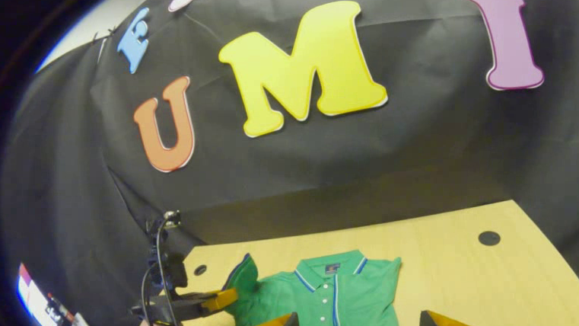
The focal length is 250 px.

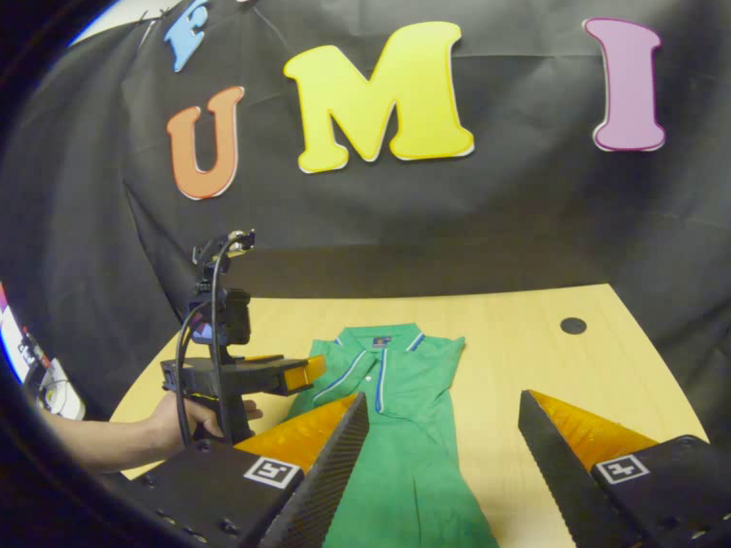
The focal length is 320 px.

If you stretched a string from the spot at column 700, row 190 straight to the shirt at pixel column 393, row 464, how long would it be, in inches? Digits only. 31.3
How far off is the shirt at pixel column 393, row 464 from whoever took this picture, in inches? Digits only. 13.4
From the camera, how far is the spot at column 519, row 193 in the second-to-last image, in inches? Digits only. 16.8
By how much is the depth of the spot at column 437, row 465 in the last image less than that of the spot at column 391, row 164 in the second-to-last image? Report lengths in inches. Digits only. 7.3
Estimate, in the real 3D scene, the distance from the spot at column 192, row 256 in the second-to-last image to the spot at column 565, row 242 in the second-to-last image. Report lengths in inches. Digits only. 51.1
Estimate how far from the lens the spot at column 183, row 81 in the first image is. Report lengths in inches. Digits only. 25.0
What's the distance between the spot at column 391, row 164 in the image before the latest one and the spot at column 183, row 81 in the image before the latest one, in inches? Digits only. 24.9
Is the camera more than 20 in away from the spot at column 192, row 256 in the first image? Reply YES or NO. YES
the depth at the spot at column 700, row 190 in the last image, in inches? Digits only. 12.2
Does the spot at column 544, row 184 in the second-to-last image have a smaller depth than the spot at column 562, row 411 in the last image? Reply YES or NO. NO
